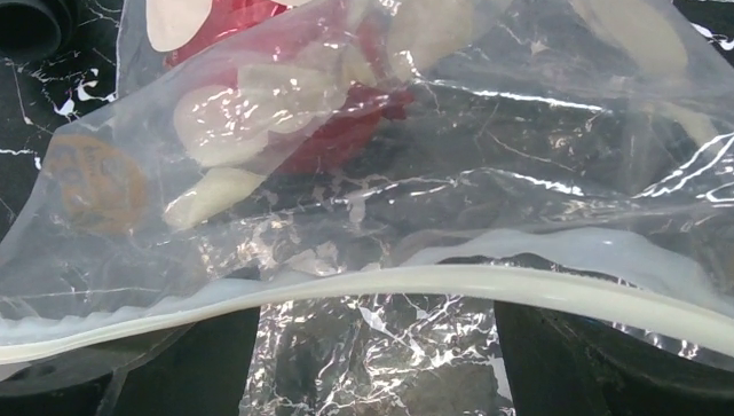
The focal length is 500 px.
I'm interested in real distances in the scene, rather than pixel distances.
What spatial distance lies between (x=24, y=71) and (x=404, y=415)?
259 millimetres

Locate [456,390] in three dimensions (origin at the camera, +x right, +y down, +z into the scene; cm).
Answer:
(2.9, 6.0, 15.9)

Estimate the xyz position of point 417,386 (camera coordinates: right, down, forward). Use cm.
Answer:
(1.7, 5.9, 16.1)

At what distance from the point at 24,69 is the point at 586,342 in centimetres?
29.9

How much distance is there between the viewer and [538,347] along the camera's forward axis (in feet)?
0.35

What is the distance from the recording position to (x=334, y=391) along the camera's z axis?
16.4 cm

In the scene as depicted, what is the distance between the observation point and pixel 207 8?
146 mm

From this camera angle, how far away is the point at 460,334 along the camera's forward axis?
0.552ft

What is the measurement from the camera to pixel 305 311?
18.0 centimetres

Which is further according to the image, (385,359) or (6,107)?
(6,107)

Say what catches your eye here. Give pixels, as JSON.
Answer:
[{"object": "white zip strip", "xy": [424, 281]}]

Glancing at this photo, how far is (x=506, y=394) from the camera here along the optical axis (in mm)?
157

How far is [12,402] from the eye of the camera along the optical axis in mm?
52

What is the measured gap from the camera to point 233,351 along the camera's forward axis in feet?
0.41

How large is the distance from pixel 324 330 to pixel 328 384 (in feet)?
0.06

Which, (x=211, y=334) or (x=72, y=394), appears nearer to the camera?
(x=72, y=394)

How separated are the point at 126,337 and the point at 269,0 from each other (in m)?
0.10

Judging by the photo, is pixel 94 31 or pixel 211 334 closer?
pixel 211 334
